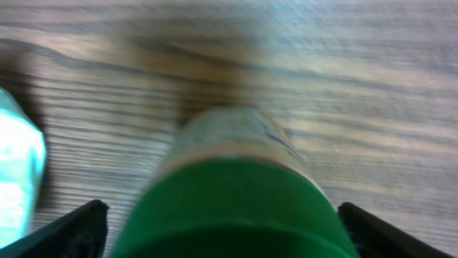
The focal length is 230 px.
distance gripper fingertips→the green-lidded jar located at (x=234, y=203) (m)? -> 0.049 m
